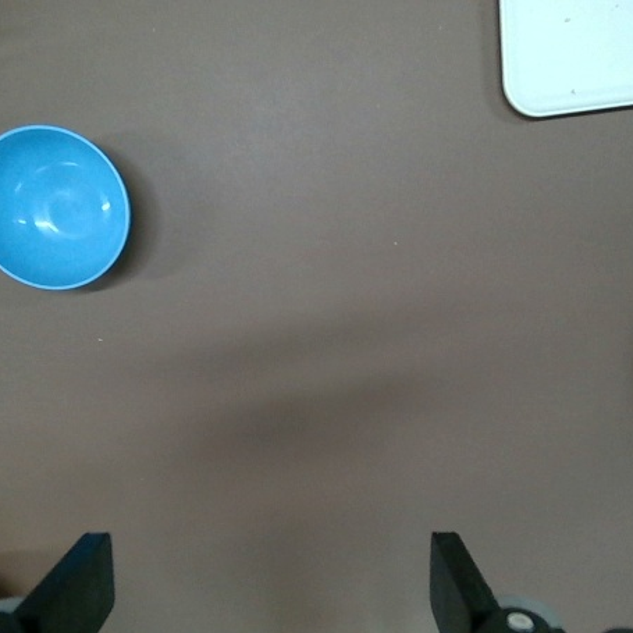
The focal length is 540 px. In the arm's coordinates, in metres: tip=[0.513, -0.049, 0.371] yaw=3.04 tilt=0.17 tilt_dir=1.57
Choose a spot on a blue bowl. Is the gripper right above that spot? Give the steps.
Blue bowl: pixel (47, 205)
Spot straight below the gripper: (289, 303)
Gap right in the image: about -0.219 m
Gap up in the image: about 0.100 m
Image right, in the arm's axes = (cos(yaw), sin(yaw)) = (cos(3.04), sin(3.04)) = (-0.995, 0.101)
Image up, in the arm's axes = (-sin(yaw), cos(yaw)) = (-0.101, -0.995)
Move = gap right * image right + gap up * image up = -0.219 * (-0.995, 0.101) + 0.100 * (-0.101, -0.995) = (0.208, -0.122) m
New position = tip + move = (0.513, -0.049) + (0.208, -0.122) = (0.721, -0.171) m
Distance to move = sqrt(0.208^2 + (-0.122)^2) = 0.241 m
Lined up (within 0.02 m)? 0.241 >= 0.02, so no
